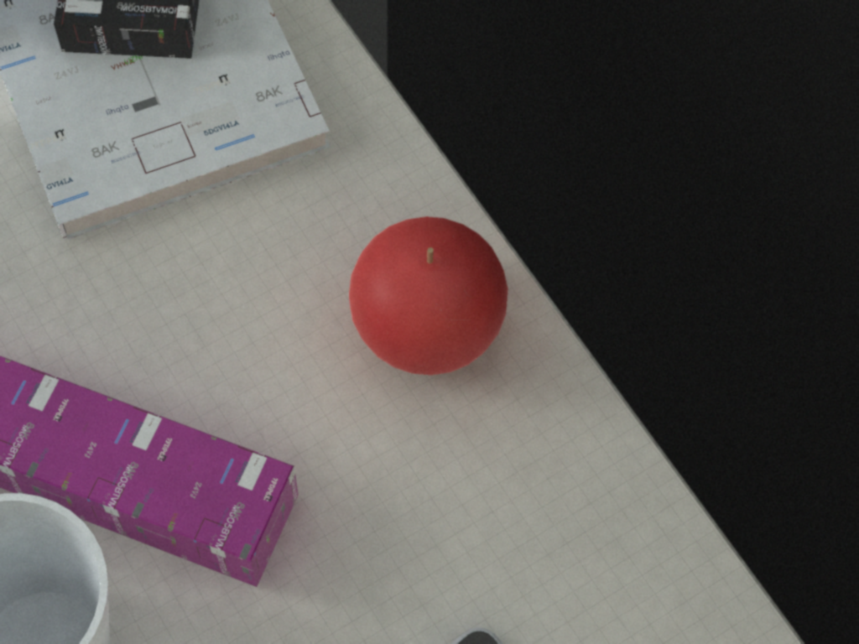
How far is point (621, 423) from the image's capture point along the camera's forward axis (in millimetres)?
791

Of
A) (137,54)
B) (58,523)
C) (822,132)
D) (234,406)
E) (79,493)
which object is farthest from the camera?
(822,132)

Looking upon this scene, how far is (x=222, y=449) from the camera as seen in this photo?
0.74 m

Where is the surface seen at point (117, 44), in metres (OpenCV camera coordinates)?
(-0.156, -0.139, 0.848)

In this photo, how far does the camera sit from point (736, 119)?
1069mm

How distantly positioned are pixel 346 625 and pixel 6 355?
0.21 m

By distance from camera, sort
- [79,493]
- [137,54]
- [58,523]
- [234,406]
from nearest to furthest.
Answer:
[58,523] → [79,493] → [234,406] → [137,54]

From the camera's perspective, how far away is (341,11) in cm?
193.3

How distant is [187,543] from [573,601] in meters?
0.17

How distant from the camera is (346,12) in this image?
1932mm

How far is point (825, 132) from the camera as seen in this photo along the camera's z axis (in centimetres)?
98.1

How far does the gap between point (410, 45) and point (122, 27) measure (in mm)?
734

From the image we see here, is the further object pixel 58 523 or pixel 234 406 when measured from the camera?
pixel 234 406

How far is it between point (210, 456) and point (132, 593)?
0.07 meters

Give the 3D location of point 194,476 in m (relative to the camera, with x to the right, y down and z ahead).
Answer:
(-0.102, 0.067, 0.735)

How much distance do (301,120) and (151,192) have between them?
3.26 inches

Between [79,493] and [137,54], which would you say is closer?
[79,493]

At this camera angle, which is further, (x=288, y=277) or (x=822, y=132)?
(x=822, y=132)

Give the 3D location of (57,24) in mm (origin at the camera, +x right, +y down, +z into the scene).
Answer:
(-183, -146, 835)

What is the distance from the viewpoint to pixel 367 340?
77.0cm

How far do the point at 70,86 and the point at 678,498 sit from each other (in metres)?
0.36

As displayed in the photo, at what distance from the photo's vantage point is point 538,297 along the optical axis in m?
0.82

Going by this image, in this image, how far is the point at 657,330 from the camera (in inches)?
53.55
